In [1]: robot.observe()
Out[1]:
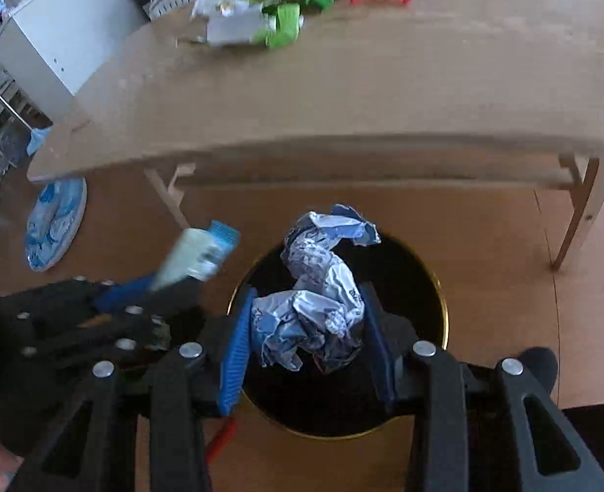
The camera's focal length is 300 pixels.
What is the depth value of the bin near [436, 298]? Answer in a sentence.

It's about 286 mm away.

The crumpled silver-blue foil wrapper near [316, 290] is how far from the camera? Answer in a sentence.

I'd say 112 mm.

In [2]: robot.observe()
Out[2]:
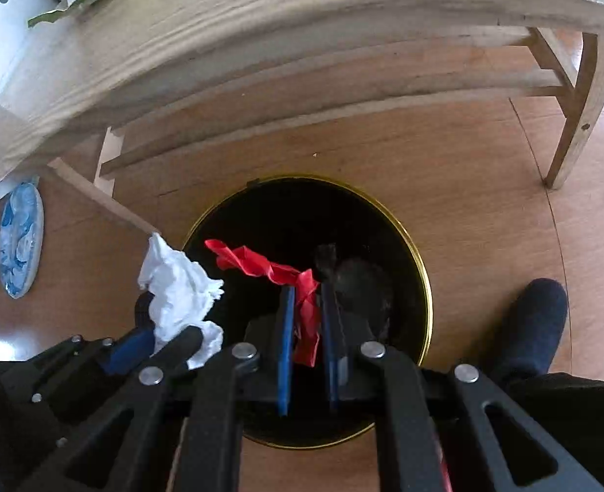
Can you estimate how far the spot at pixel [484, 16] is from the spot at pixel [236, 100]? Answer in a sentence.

My estimate is 669 mm.

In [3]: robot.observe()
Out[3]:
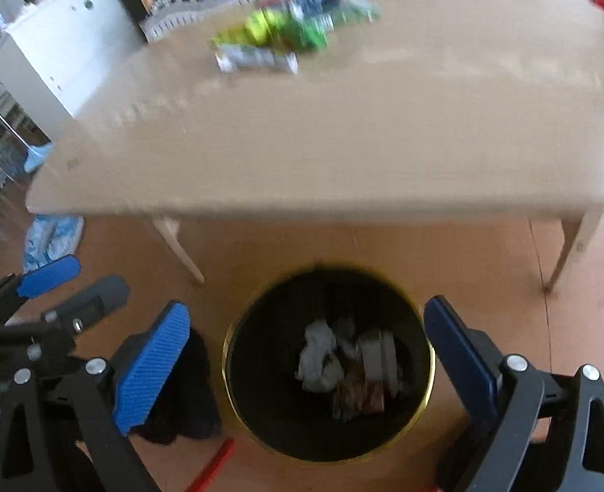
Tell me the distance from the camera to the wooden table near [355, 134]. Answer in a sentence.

The wooden table near [355, 134] sits about 198 mm away.

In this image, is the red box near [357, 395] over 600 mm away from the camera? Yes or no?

No

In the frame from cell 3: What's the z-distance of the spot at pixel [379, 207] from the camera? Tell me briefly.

173 mm, roughly.

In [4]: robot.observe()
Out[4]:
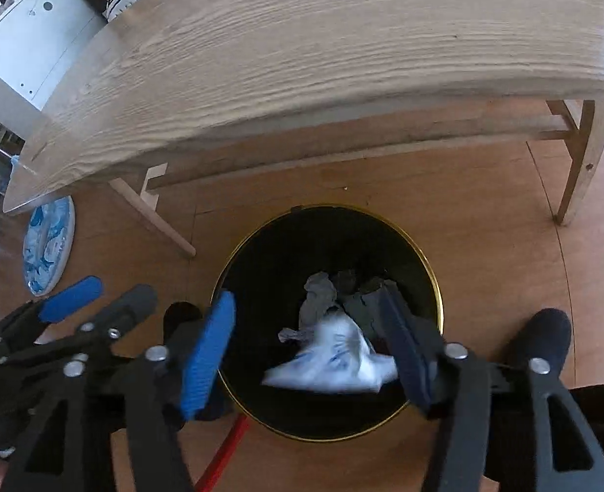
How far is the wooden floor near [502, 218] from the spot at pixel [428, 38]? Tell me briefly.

~480 mm

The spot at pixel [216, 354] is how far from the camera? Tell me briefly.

Depth: 98 mm.

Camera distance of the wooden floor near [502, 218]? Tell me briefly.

Around 470 mm.

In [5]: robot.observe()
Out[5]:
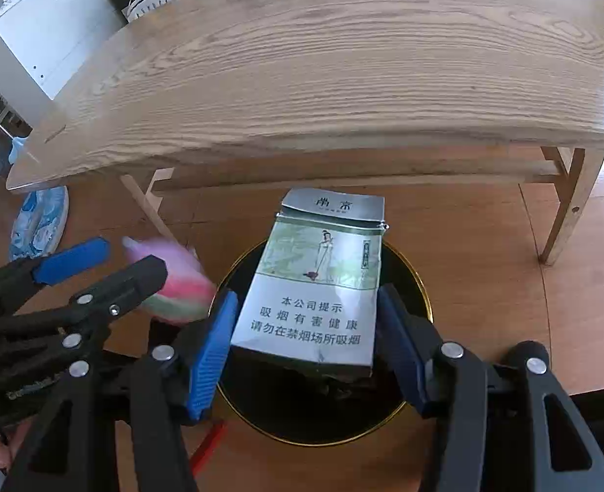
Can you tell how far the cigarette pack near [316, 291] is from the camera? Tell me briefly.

About 123 mm from the camera.

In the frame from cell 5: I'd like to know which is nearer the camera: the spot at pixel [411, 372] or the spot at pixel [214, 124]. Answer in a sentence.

The spot at pixel [411, 372] is the nearer one.

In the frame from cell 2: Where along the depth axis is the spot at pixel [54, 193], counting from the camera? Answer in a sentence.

It's 864 mm away.

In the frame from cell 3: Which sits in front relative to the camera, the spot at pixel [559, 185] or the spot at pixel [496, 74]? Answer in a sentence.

It's the spot at pixel [559, 185].

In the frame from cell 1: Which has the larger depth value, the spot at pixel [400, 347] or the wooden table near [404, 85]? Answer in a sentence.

I'd go with the wooden table near [404, 85].

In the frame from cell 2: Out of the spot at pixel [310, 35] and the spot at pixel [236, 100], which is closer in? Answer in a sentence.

The closer one is the spot at pixel [310, 35].

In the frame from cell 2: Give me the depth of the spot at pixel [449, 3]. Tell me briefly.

Somewhere near 54 mm.

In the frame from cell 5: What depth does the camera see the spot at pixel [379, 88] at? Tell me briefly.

About 157 mm from the camera.

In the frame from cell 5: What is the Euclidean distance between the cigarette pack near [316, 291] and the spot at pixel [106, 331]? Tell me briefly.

94 mm or so.

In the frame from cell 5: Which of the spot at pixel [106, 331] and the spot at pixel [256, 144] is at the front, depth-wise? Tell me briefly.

Looks like the spot at pixel [106, 331].

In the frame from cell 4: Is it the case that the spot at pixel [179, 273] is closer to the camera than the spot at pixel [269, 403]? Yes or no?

No

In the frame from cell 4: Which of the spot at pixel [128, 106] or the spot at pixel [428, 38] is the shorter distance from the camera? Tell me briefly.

The spot at pixel [428, 38], it seems.

